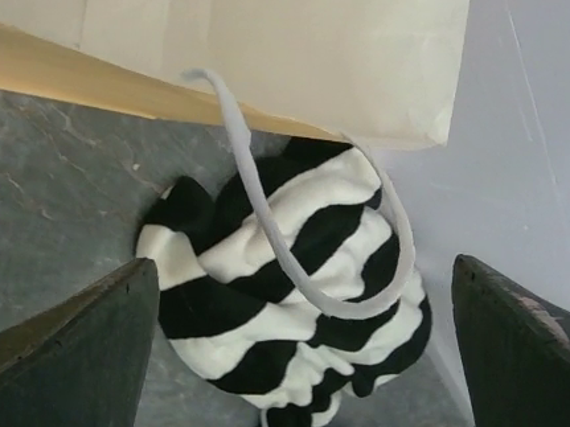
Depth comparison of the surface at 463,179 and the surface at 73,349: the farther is the surface at 463,179.
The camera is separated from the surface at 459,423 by 92.5 cm.
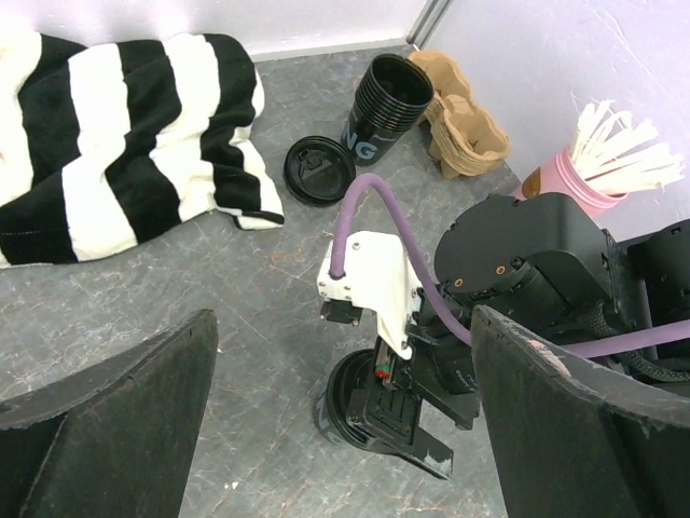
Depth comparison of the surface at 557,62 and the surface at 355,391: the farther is the surface at 557,62.
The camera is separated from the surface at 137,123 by 49.4 cm.
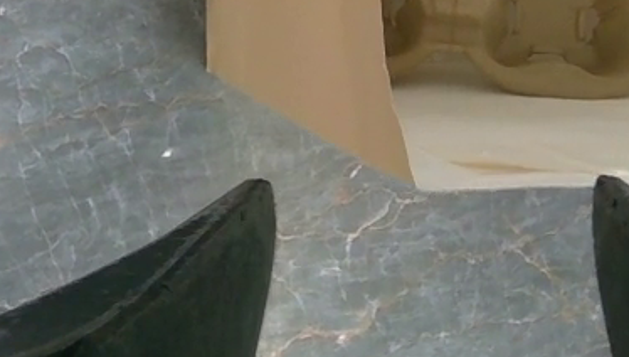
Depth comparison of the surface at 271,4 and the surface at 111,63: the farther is the surface at 111,63.
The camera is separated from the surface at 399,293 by 48.3 cm.
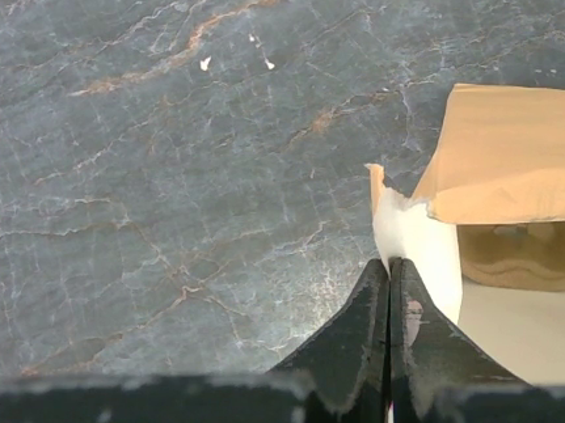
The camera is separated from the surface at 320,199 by 40.2 cm.
